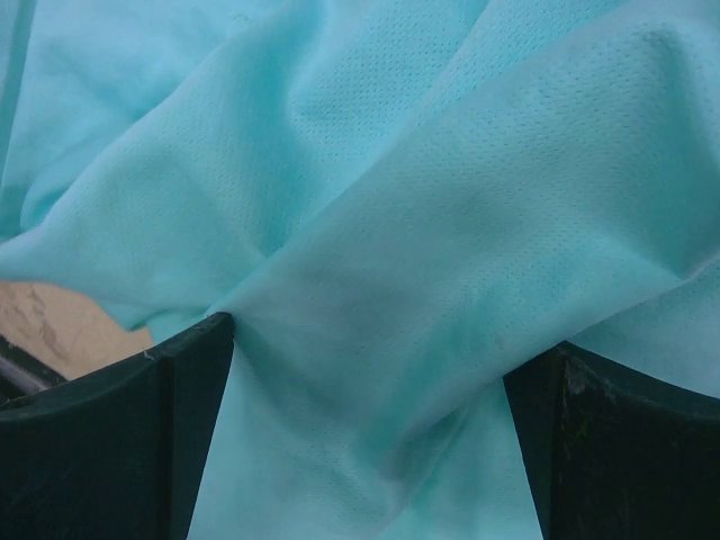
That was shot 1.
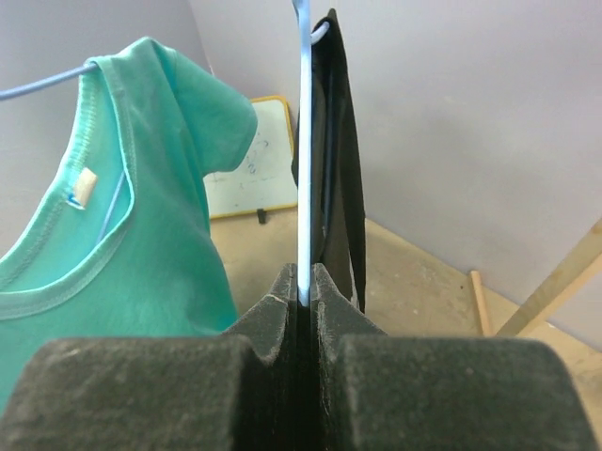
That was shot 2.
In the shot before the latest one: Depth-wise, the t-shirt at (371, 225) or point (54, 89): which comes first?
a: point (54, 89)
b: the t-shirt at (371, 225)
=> b
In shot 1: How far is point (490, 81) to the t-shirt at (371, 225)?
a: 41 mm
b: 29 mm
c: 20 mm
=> a
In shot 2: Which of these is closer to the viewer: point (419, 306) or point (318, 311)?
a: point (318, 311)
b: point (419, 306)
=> a
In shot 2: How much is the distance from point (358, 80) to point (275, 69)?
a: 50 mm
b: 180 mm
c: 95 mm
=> b
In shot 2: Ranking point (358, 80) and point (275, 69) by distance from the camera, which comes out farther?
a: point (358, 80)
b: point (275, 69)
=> b
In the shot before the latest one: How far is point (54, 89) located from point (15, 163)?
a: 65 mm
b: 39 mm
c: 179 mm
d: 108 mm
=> b
